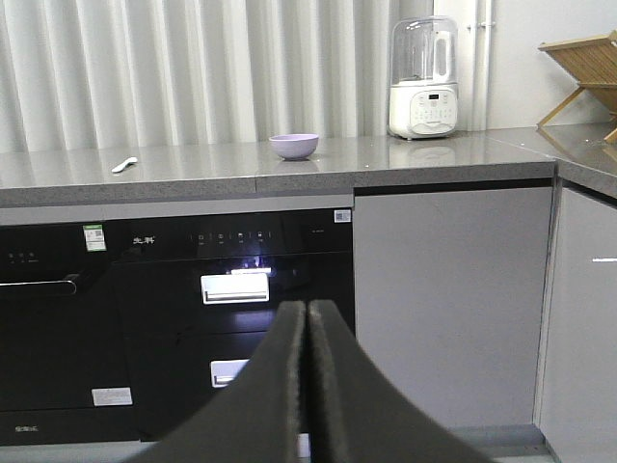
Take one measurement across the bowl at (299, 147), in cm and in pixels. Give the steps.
True size ≈ 11.2 cm
Edge pixels: (272, 147), (315, 147)
Apparent size = 315 - 272 = 43 px
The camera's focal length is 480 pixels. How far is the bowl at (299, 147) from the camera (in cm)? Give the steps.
Distance from the camera = focal length · true size / apparent size = 480 · 11.2 / 43 = 125.0 cm
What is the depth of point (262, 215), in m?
1.117
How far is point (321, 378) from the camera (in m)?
0.085
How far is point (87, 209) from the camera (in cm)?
110.8
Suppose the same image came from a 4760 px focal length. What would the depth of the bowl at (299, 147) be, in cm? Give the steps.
Distance from the camera = focal length · true size / apparent size = 4760 · 11.2 / 43 = 1239.8 cm
